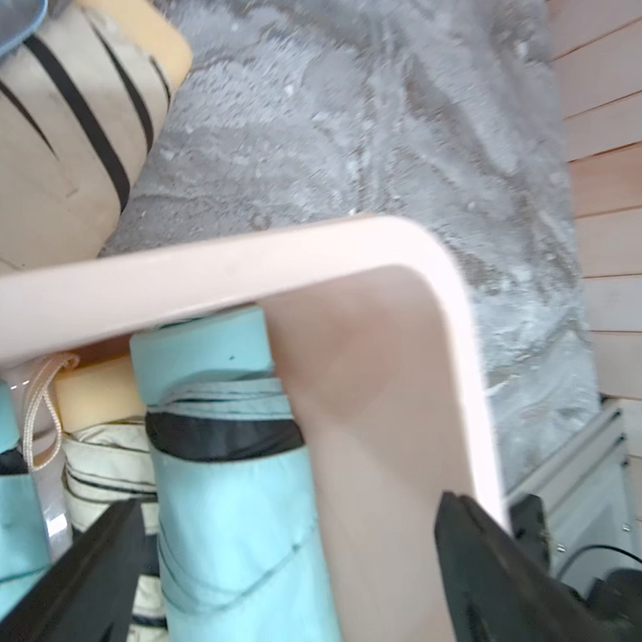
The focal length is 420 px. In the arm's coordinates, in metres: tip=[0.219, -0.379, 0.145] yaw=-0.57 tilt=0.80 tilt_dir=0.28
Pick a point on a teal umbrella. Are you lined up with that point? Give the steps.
Teal umbrella: pixel (230, 541)
Going straight down, the gripper lands at: (209, 459)
Error right in the picture ≈ 0.007 m
Error up in the picture ≈ -0.024 m
Picture right, in the arm's axes = (cos(yaw), sin(yaw)) = (cos(-0.57), sin(-0.57)) = (0.842, -0.540)
Picture up, in the arm's axes = (-sin(yaw), cos(yaw)) = (0.540, 0.842)
Move = error right × picture right + error up × picture up = 0.007 × (0.842, -0.540) + (-0.024) × (0.540, 0.842) = (-0.007, -0.024) m
Target = tip + move = (0.219, -0.379) + (-0.007, -0.024) = (0.212, -0.403) m
Distance to move = √((-0.007)² + (-0.024)²) = 0.025 m
Lined up (within 0.02 m)? 0.025 ≥ 0.02, so no
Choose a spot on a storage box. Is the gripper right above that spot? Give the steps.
Storage box: pixel (155, 282)
Going straight down, the gripper lands at: (209, 459)
Error right in the picture ≈ -0.034 m
Error up in the picture ≈ 0.048 m
Picture right, in the arm's axes = (cos(yaw), sin(yaw)) = (cos(-0.57), sin(-0.57)) = (0.842, -0.540)
Picture up, in the arm's axes = (-sin(yaw), cos(yaw)) = (0.540, 0.842)
Move = error right × picture right + error up × picture up = -0.034 × (0.842, -0.540) + 0.048 × (0.540, 0.842) = (-0.003, 0.059) m
Target = tip + move = (0.219, -0.379) + (-0.003, 0.059) = (0.216, -0.320) m
Distance to move = √((-0.003)² + 0.059²) = 0.059 m
Lined up (within 0.02 m)? 0.059 ≥ 0.02, so no
